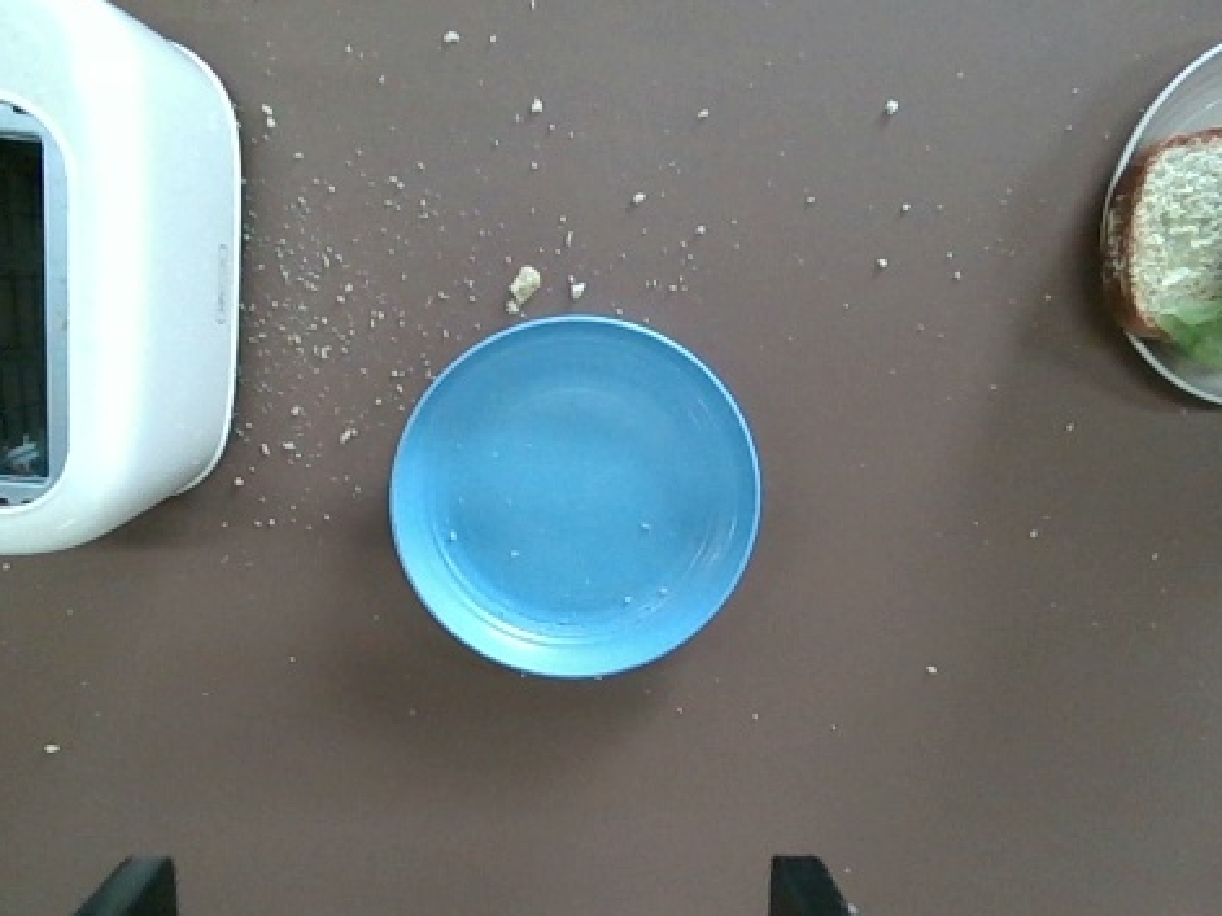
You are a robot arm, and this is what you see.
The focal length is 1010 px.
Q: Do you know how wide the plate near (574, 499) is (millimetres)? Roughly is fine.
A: 197 millimeters
